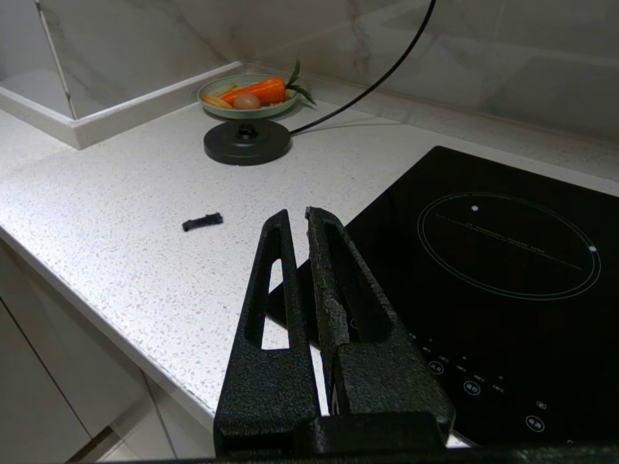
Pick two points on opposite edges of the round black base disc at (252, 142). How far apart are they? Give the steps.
True size ≈ 13.7 cm
Edges: (204, 142), (289, 142)
Size in the image = 289 - 204 = 85 px
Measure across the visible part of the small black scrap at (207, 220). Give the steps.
True size ≈ 4.9 cm
Edges: (183, 226), (221, 217)
Size in the image = √((221 - 183)² + (226 - 217)²) = 39 px
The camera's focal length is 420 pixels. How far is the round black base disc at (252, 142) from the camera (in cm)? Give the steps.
Depth = focal length · true size / size in the image = 420 · 13.7 / 85 = 67.7 cm
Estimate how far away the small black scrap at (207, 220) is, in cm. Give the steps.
Depth = focal length · true size / size in the image = 420 · 4.9 / 39 = 52.8 cm
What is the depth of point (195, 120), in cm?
76.2
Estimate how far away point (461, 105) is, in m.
0.665
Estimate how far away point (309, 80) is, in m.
0.819
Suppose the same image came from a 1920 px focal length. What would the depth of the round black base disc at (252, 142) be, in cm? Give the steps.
Depth = focal length · true size / size in the image = 1920 · 13.7 / 85 = 309.5 cm
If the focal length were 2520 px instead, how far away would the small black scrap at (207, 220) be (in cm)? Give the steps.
Depth = focal length · true size / size in the image = 2520 · 4.9 / 39 = 316.6 cm
